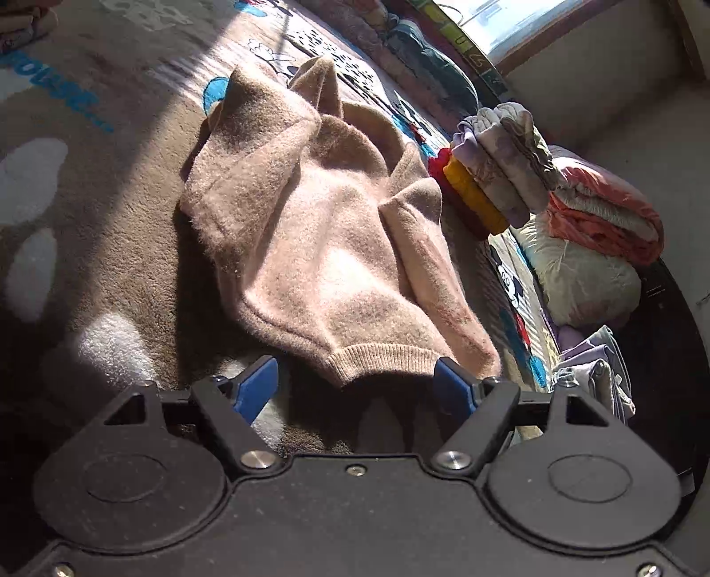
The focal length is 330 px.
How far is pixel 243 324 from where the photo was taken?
7.80 inches

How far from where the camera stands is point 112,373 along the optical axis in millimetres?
134

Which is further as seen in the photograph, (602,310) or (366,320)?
(602,310)

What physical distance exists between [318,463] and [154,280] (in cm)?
16.5

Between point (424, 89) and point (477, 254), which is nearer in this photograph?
point (477, 254)

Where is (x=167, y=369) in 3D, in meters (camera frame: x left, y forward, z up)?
(0.105, 0.158, -0.046)

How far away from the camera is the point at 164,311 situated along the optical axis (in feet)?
0.560

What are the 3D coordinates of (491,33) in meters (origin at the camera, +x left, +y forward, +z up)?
(-0.756, 1.345, 1.424)

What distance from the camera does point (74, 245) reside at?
5.49 inches

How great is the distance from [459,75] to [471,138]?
92.4 cm

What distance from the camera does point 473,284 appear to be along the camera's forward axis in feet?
1.800

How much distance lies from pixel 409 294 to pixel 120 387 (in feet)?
0.935

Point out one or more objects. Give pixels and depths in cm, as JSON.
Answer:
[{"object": "fuzzy beige knitted sweater", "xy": [320, 231], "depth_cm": 28.9}, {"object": "brown plush cartoon-print blanket", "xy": [111, 213], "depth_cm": 16.5}]

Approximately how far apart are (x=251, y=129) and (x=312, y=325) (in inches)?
6.11

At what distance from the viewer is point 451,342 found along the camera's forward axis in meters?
0.324

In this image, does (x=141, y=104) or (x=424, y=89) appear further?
(x=424, y=89)

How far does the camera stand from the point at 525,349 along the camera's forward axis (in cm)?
60.5

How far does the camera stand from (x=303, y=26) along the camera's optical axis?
73.2 centimetres
